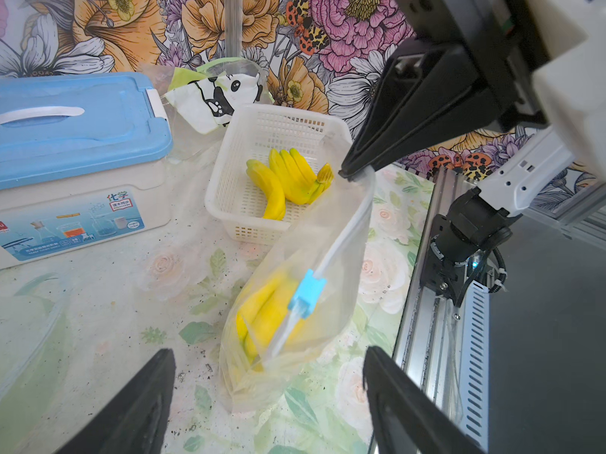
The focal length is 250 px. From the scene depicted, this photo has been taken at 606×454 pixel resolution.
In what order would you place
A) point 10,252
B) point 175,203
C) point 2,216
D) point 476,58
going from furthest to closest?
point 175,203
point 10,252
point 2,216
point 476,58

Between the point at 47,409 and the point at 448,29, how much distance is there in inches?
19.66

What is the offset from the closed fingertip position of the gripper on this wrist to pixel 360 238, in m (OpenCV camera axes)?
(0.047, -0.041, 0.070)

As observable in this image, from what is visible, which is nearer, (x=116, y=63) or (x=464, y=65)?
(x=464, y=65)

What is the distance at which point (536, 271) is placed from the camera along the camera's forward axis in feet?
1.93

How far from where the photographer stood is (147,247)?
1.396ft

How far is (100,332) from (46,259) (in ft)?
0.55

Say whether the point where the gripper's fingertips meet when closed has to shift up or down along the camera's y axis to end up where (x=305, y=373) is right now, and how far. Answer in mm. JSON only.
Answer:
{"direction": "down", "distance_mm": 145}

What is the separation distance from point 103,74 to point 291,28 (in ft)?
1.76

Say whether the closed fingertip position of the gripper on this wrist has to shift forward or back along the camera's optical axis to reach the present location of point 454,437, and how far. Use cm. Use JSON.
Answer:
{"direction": "back", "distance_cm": 3.2}

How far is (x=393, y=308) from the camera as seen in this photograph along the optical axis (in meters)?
0.47

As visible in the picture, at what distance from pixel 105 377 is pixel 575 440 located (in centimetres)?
62.9

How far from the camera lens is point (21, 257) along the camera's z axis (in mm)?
347

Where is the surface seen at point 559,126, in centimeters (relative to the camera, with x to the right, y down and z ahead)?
(9.3, -3.5, 10.5)

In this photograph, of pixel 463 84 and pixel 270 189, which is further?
pixel 270 189

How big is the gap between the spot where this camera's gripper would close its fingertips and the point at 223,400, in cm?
29.3

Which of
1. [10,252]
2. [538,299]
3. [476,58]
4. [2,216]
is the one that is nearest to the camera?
[476,58]

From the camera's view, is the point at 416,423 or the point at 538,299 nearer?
the point at 416,423

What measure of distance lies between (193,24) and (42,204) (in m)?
0.62

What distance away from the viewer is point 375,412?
94mm

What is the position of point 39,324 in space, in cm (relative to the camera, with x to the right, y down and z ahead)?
(-37.1, 13.0, 32.0)

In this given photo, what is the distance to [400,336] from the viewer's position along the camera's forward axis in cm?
44.0

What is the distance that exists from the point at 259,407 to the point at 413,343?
258mm

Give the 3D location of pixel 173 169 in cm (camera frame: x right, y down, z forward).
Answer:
(-30.2, -12.6, 55.6)

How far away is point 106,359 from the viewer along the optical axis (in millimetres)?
317

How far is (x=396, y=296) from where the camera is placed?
0.48m

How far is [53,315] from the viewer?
331 millimetres
